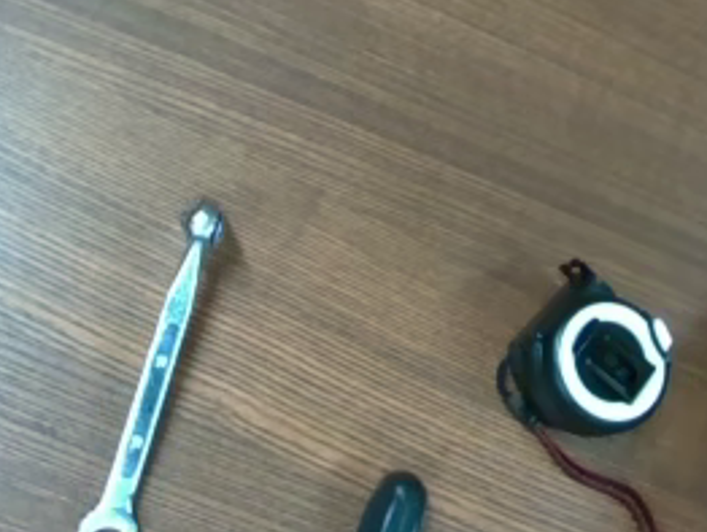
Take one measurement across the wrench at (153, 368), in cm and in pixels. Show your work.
Actual size ~ 12.1 cm
Edges: (110, 526), (200, 201)
Size in the image = sqrt((200 - 110)**2 + (526 - 201)**2) = 337 px
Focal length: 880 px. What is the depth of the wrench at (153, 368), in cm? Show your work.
Depth = focal length * actual size / size in the image = 880 * 12.1 / 337 = 31.6 cm
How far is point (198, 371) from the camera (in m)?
0.328
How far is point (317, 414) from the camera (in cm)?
33.4
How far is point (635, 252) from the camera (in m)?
0.386
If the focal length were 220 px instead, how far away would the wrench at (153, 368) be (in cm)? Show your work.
Depth = focal length * actual size / size in the image = 220 * 12.1 / 337 = 7.9 cm
